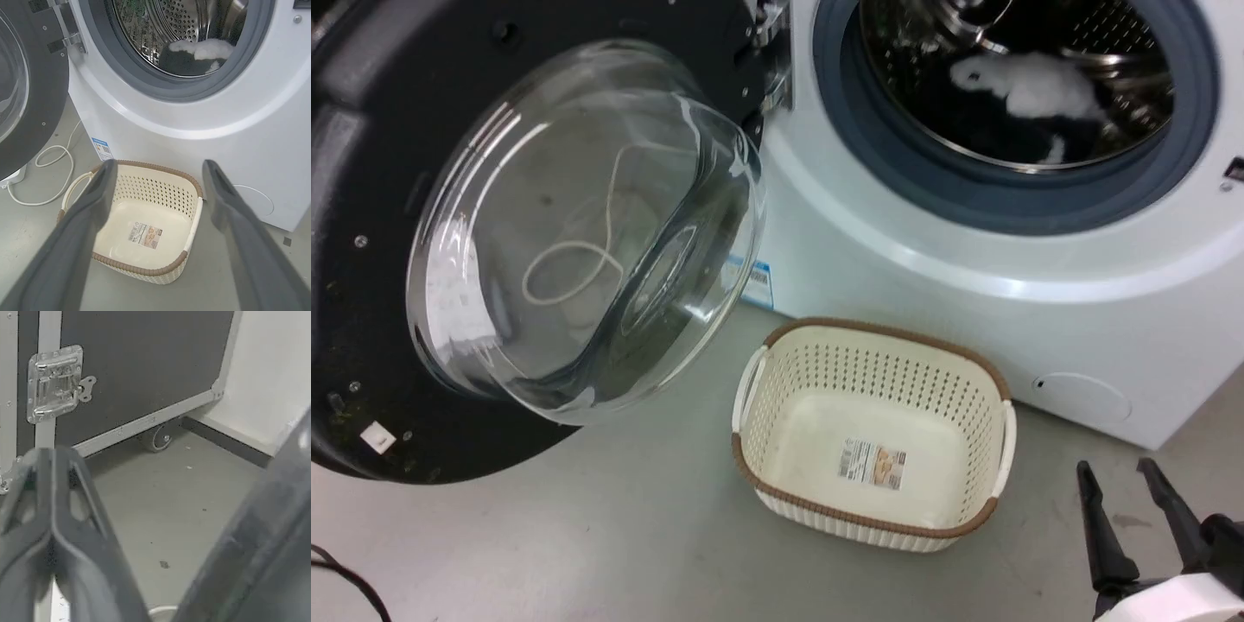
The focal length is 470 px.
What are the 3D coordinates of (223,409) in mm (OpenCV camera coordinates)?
(185, -160, 1363)

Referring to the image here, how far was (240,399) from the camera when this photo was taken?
4.327 feet

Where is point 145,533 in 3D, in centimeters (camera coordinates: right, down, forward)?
(-2.4, 14.5, 102.9)

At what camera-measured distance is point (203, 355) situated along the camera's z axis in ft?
3.84

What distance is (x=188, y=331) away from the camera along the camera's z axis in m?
1.07

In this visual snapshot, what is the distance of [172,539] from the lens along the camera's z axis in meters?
1.02

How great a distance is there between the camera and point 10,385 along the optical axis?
730mm

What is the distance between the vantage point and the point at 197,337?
3.641 feet

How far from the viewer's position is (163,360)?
104.8 centimetres

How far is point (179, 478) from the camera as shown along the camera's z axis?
1.24m

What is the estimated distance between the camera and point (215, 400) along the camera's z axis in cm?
136.8

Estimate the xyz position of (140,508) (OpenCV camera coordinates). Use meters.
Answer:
(-0.039, 0.098, 1.104)
